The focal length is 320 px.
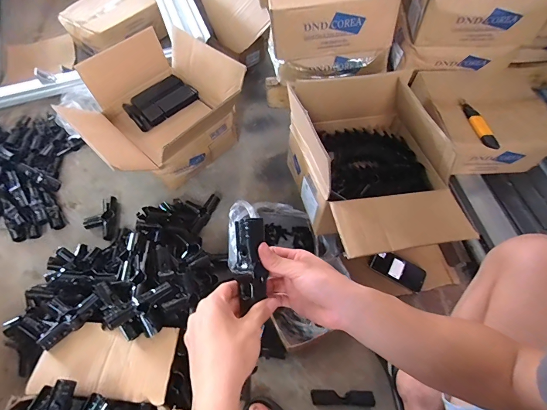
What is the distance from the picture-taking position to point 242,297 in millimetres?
403

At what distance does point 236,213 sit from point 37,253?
1.884ft

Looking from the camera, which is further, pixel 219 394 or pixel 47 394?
pixel 47 394

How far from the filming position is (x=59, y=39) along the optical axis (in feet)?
4.79

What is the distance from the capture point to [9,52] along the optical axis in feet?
4.56

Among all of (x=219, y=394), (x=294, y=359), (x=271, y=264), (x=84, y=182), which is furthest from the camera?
(x=84, y=182)

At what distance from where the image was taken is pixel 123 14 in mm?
1280

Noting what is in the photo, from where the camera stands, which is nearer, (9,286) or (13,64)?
(9,286)

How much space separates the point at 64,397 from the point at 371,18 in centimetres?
104.3

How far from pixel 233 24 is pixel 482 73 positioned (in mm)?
933

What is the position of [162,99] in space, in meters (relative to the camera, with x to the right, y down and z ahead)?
(-0.366, -0.349, 1.075)

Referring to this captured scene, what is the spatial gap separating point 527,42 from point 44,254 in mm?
1471

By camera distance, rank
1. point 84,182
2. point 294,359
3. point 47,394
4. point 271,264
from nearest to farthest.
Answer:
point 271,264 → point 47,394 → point 294,359 → point 84,182

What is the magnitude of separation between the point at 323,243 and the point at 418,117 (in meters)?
0.39

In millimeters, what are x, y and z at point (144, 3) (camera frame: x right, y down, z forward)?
(-510, -797, 1284)

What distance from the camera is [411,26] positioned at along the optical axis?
3.078 ft

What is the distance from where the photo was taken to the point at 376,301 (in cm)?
38.5

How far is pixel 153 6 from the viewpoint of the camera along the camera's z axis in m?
1.26

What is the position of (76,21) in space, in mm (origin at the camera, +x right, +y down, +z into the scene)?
(-792, -741, 1307)

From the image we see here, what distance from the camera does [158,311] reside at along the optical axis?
2.184 feet

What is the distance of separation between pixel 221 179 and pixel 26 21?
131.0 centimetres

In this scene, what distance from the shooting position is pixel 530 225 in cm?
88.4

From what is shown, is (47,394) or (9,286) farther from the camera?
(9,286)
